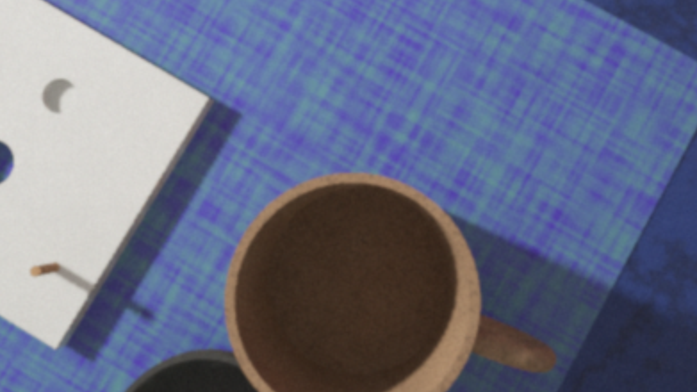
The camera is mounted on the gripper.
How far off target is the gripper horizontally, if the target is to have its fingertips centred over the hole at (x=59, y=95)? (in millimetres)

157

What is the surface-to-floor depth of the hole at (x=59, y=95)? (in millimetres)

5

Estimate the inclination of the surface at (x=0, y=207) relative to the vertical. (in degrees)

90

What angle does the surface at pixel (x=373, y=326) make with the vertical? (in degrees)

90

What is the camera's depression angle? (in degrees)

87

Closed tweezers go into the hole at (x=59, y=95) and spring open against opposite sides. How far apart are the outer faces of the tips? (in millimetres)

17

